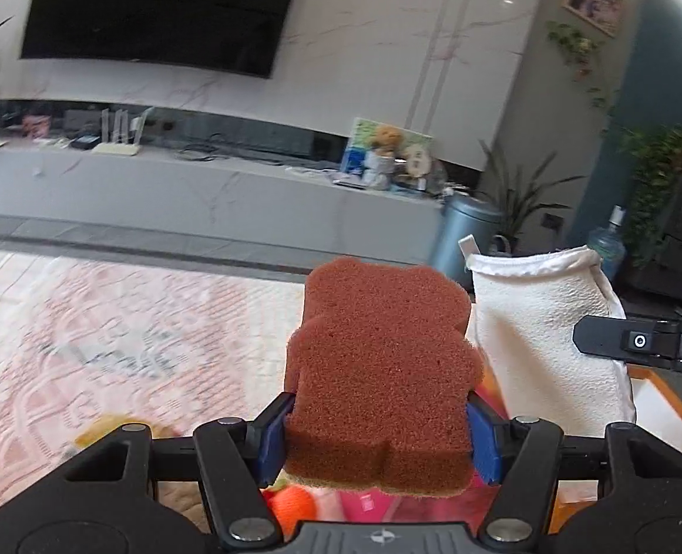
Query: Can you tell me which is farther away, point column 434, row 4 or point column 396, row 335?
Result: point column 434, row 4
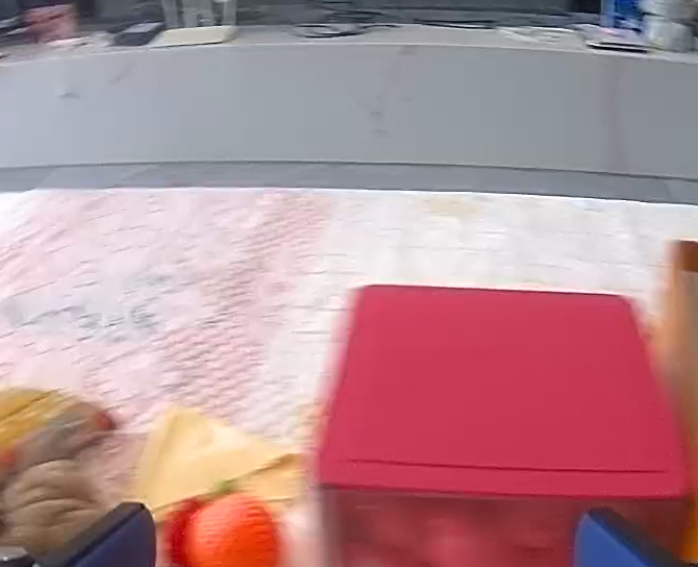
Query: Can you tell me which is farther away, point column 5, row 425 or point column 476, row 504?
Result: point column 5, row 425
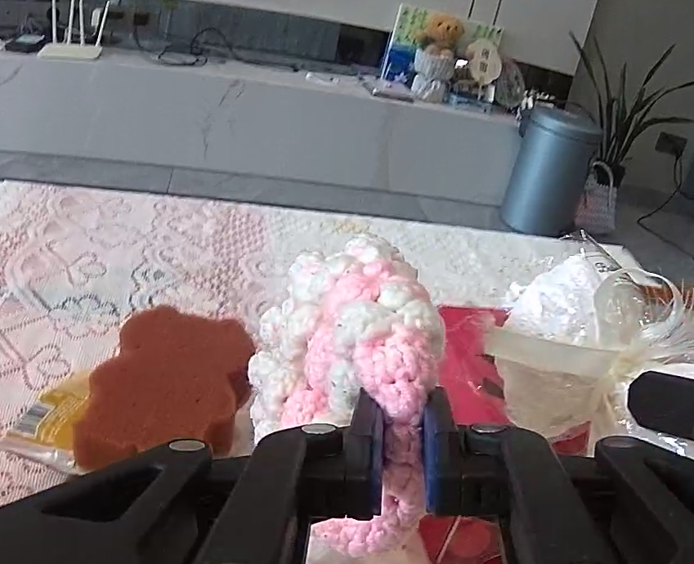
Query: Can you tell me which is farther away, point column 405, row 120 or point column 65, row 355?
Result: point column 405, row 120
